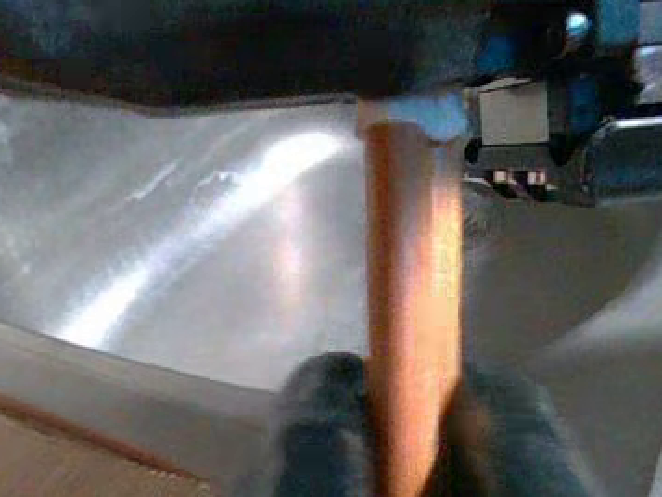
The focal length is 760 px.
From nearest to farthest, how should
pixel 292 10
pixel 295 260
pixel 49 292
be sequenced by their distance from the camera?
pixel 292 10 < pixel 49 292 < pixel 295 260

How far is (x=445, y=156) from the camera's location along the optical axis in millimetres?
85

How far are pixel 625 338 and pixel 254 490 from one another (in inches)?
5.91

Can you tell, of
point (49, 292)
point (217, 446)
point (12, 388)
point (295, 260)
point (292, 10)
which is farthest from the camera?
point (295, 260)

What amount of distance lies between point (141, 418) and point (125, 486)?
0.071ft

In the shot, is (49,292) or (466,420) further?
(49,292)

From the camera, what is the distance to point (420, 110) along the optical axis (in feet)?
0.267

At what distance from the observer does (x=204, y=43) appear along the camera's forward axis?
65 millimetres

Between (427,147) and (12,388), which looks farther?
(12,388)

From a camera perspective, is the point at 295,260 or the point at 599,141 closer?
the point at 599,141

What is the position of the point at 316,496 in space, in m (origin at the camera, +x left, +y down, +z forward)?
(0.001, 0.021, 0.063)

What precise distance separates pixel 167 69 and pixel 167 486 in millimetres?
134

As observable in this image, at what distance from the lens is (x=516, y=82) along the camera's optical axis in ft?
0.276

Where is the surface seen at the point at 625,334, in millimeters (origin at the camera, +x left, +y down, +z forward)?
(-76, 23, 194)

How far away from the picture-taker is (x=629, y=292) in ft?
0.690

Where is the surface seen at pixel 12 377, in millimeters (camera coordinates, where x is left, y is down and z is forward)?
(93, 38, 216)

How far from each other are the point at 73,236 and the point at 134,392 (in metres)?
0.288

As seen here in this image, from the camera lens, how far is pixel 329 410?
0.252 ft

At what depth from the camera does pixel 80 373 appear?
8.35 inches

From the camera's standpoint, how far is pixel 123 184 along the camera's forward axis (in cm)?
50.2

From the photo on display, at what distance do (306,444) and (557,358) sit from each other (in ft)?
0.441

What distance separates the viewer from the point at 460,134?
0.279ft

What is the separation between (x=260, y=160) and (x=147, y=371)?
1.384 ft
